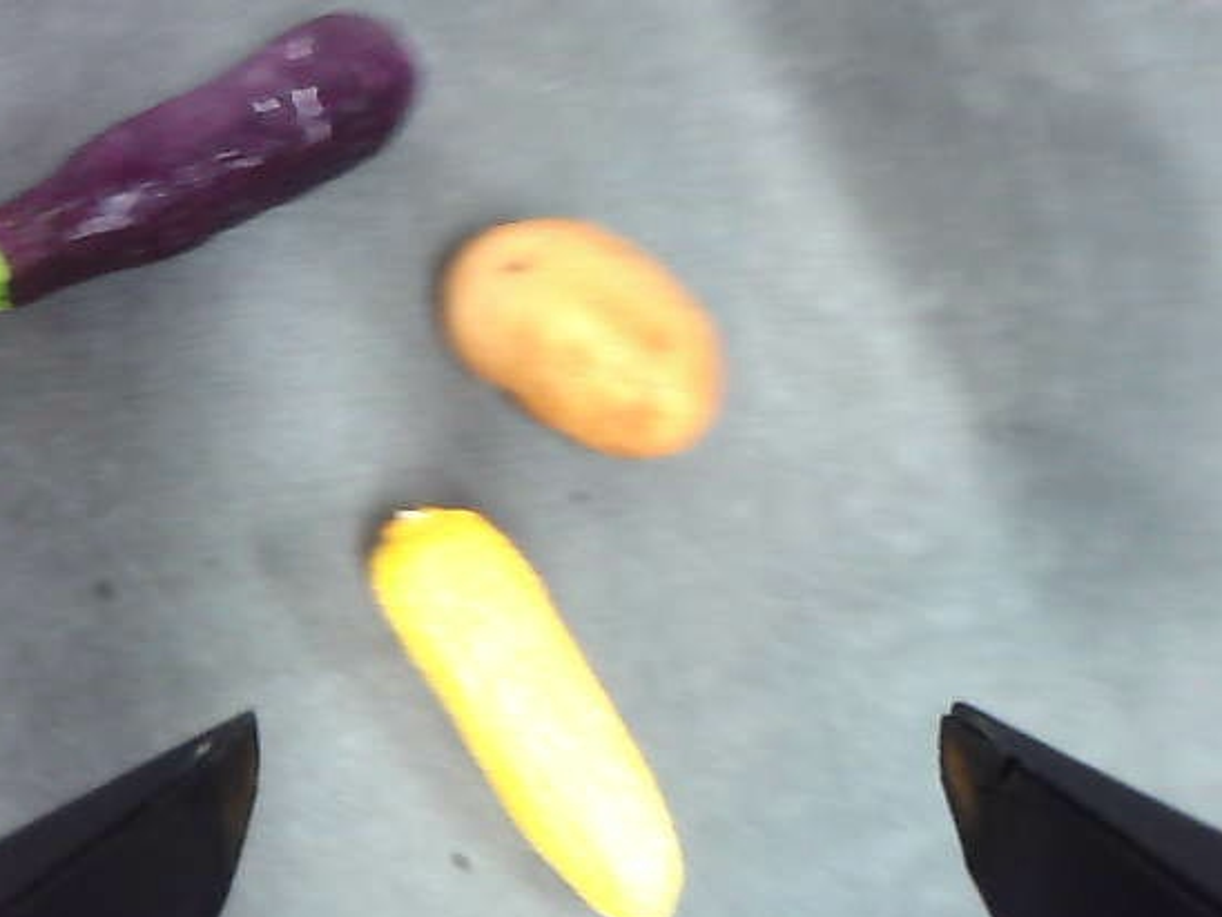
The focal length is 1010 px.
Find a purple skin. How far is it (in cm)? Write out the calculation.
Pixel: (315, 101)
Edges: (6, 256), (407, 55)
Span in pixels = √((407 − 6)² + (256 − 55)²) = 449 px
Actual span ≈ 13.6 cm
Distance = focal length × actual span ÷ span in pixels = 1010 × 13.6 ÷ 449 = 30.6 cm
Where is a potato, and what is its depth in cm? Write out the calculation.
Pixel: (565, 313)
Edges: (467, 246), (712, 421)
Span in pixels = √((712 − 467)² + (421 − 246)²) = 301 px
Actual span ≈ 9.4 cm
Distance = focal length × actual span ÷ span in pixels = 1010 × 9.4 ÷ 301 = 31.5 cm
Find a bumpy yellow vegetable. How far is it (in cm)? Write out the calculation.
Pixel: (476, 619)
Edges: (474, 753), (597, 680)
Span in pixels = √((597 − 474)² + (753 − 680)²) = 143 px
Actual span ≈ 4.0 cm
Distance = focal length × actual span ÷ span in pixels = 1010 × 4.0 ÷ 143 = 28.3 cm
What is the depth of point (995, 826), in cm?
11.7
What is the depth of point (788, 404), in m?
0.392
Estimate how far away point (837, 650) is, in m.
0.372
